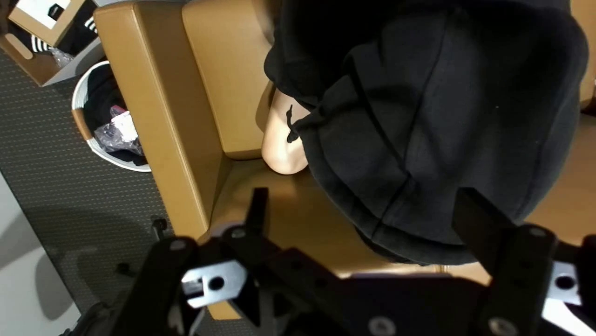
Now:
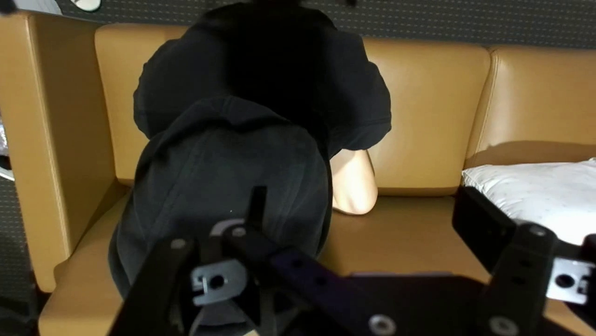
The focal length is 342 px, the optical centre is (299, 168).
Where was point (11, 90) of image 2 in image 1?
[132, 82]
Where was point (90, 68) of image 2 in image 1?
[185, 48]
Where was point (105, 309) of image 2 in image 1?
hidden
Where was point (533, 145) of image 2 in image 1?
out of view
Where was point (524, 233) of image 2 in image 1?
on the gripper
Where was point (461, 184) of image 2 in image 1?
[592, 92]
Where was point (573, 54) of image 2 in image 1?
out of view
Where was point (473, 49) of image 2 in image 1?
out of view
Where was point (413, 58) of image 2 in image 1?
out of view
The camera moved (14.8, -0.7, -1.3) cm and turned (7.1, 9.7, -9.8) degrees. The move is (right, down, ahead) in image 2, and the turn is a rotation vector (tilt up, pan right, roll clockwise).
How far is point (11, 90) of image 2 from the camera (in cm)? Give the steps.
Same point in image 1: (132, 82)
Lens distortion: small
With the camera's turn undone = (132, 82) rotated by (-7.1, -9.7, 9.8) degrees = (75, 86)
Parallax in x = 75 − 11 = 64 px
Pixels from centre = 75 − 299 = -224 px
Depth = (focal length × move right − pixels from centre × move ahead) / parallax = (342 × 14.8 − (-224) × (-1.3)) / 64 = (5061.6 − 291.2) / 64 = 4770.4 / 64 = 74.5 cm
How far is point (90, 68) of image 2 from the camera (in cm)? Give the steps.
Same point in image 1: (185, 48)
Lens distortion: small
With the camera's turn undone = (185, 48) rotated by (-7.1, -9.7, 9.8) degrees = (142, 64)
Parallax in x = 142 − 90 = 52 px
Pixels from centre = 142 − 299 = -157 px
Depth = (focal length × move right − pixels from centre × move ahead) / parallax = (342 × 14.8 − (-157) × (-1.3)) / 52 = (5061.6 − 204.1) / 52 = 4857.5 / 52 = 93.4 cm
